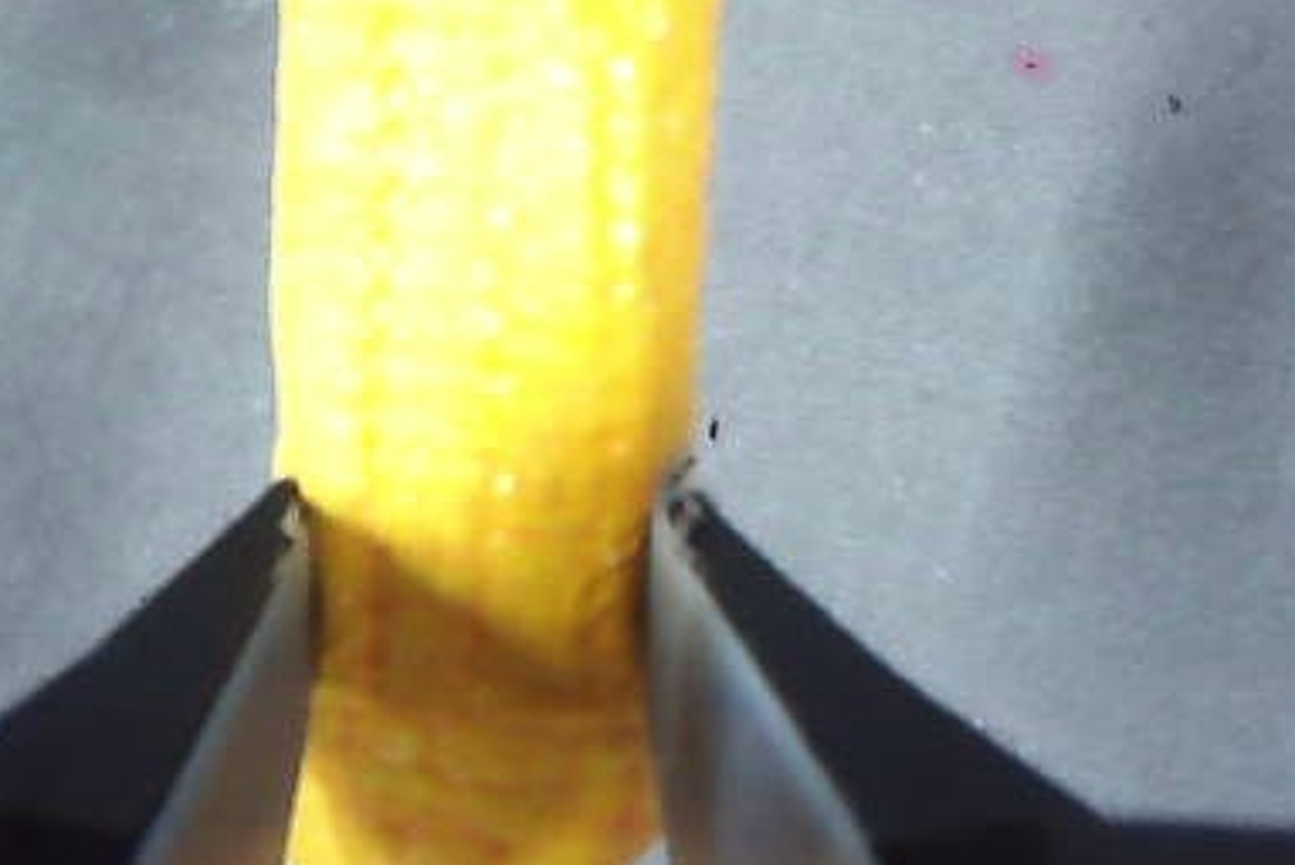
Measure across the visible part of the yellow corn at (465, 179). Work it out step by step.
Real span ≈ 3.5 cm
Opposite edges: (276, 176), (707, 183)
Apparent span = √((707 − 276)² + (183 − 176)²) = 431 px
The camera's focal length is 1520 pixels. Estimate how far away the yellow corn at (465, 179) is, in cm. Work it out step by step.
Distance from the camera = focal length × real span ÷ apparent span = 1520 × 3.5 ÷ 431 = 12.3 cm
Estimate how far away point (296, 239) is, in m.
0.124
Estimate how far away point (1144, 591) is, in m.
0.356
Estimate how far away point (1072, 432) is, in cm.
37.3
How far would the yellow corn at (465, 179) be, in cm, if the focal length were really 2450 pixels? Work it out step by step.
Distance from the camera = focal length × real span ÷ apparent span = 2450 × 3.5 ÷ 431 = 19.9 cm
